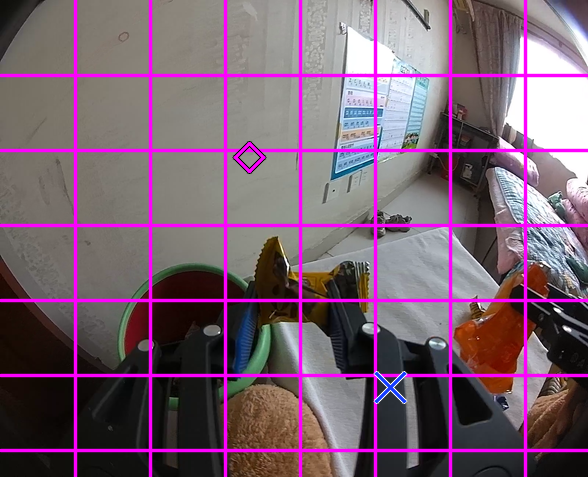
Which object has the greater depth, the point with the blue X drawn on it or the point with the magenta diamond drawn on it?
the point with the magenta diamond drawn on it
